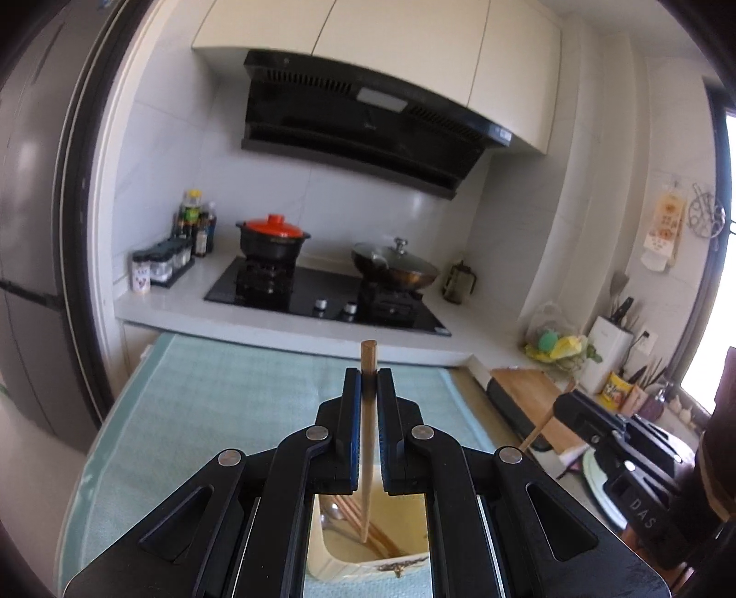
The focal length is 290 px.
What size is the wok along its longest edge? 29.5 centimetres
Which one is less deep in the scene, the wok or the light green woven mat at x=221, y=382? the light green woven mat
Which object, the red-lidded pot or the metal spoon, has more distance to the camera? the red-lidded pot
